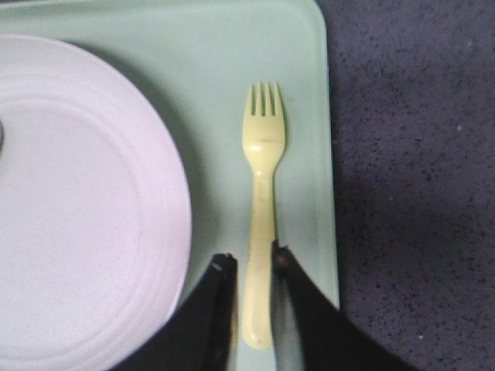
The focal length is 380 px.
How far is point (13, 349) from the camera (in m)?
0.237
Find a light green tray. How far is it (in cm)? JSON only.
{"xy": [193, 54], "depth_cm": 24.7}
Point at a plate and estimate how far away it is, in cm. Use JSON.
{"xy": [95, 209], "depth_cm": 24.1}
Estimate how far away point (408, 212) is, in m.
0.227
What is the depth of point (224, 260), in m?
0.106
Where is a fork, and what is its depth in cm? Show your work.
Position in the image: (264, 131)
Edge pixels: (263, 348), (264, 84)
Size in the image = √((264 − 263)² + (348 − 84)²) = 264 px
Actual size ≈ 16.0 cm
Depth = focal length × actual size / size in the image = 380 × 16.0 / 264 = 23.0 cm
